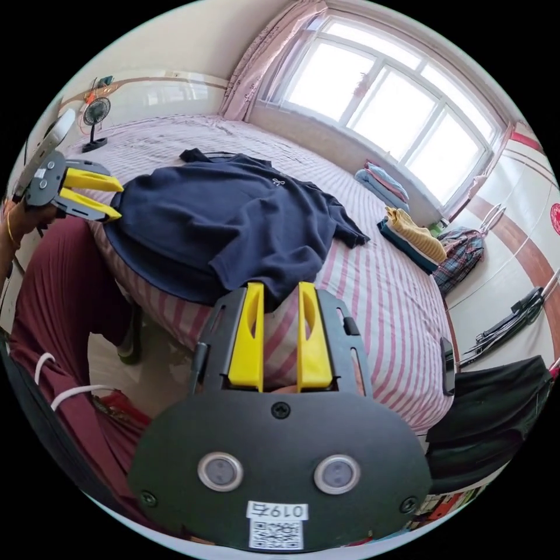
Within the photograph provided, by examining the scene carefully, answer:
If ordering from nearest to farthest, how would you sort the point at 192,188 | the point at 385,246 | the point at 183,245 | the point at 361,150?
the point at 183,245
the point at 192,188
the point at 385,246
the point at 361,150

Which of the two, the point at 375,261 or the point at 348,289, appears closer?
the point at 348,289

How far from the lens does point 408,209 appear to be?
119.4 centimetres

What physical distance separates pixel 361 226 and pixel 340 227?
0.20 m

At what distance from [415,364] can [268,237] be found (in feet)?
1.35

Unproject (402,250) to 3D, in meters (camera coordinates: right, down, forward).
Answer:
(0.553, -0.153, 0.623)

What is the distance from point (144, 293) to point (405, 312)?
577 millimetres

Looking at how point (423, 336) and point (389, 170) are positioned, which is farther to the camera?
point (389, 170)

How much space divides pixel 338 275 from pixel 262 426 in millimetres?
324

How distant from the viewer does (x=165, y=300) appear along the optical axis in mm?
220

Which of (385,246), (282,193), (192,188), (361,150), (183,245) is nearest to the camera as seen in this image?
(183,245)

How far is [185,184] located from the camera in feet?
1.01

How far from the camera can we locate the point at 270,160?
676mm

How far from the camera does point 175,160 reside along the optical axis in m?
0.40

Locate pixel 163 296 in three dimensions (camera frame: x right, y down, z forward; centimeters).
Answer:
(-18.4, 1.9, 21.8)

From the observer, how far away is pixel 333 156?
1478mm

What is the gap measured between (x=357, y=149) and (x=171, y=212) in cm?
204.2

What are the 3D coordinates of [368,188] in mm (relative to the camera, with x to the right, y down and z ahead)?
(794, -868, 1227)

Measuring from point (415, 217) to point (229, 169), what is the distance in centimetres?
218.5

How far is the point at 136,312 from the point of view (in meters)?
0.54

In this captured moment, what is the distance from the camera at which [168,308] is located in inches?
8.87

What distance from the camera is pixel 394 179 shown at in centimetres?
138.5
